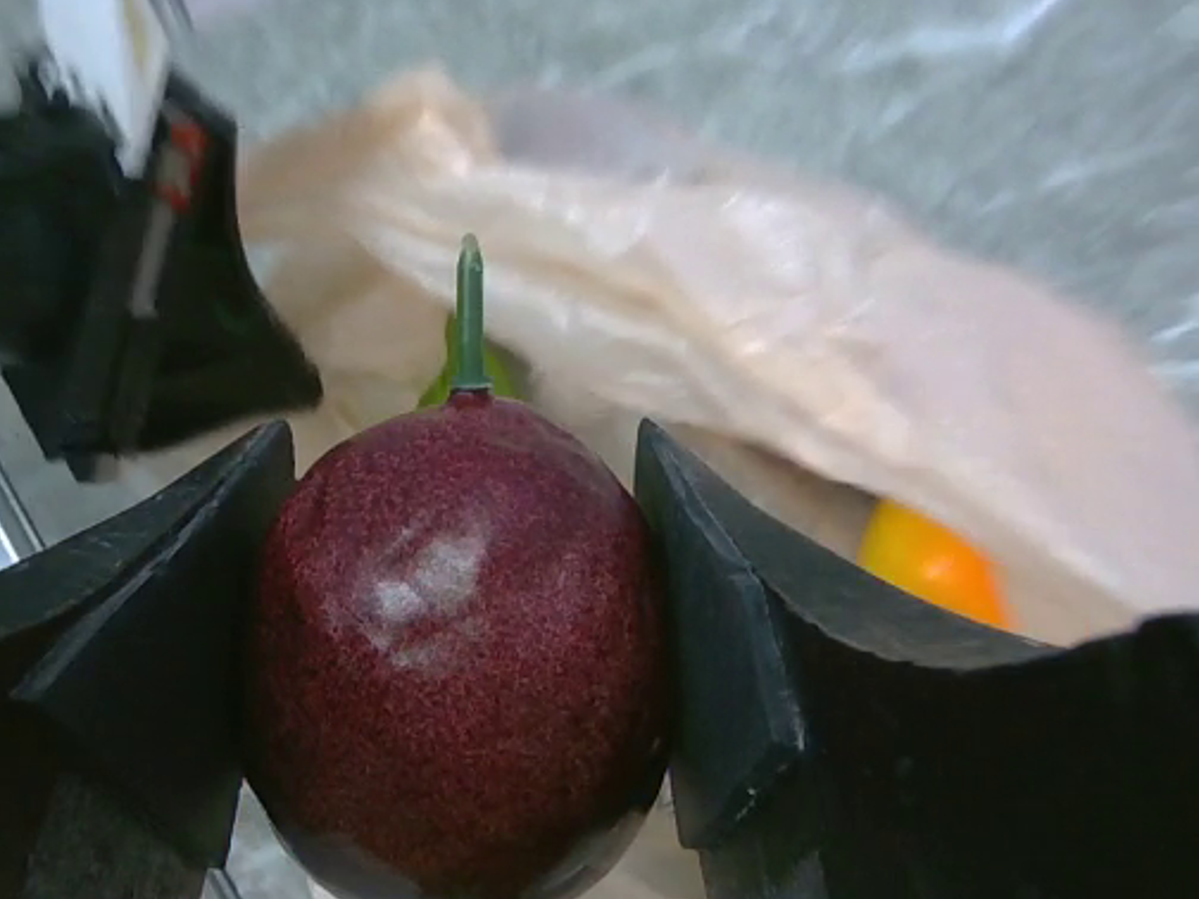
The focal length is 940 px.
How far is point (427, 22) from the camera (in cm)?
42.4
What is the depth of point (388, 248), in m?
0.251
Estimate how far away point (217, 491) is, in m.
0.112
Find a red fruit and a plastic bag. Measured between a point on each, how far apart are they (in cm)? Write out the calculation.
Red fruit: at (462, 700), depth ≈ 9.8 cm
Plastic bag: at (710, 291), depth ≈ 20.5 cm
Gap in the image plane ≈ 7.0 cm
Depth gap = 20.5 - 9.8 = 10.7 cm
Straight-line distance = √(gap in the image plane² + depth gap²) = √(7.0² + 10.7²) = 12.8 cm
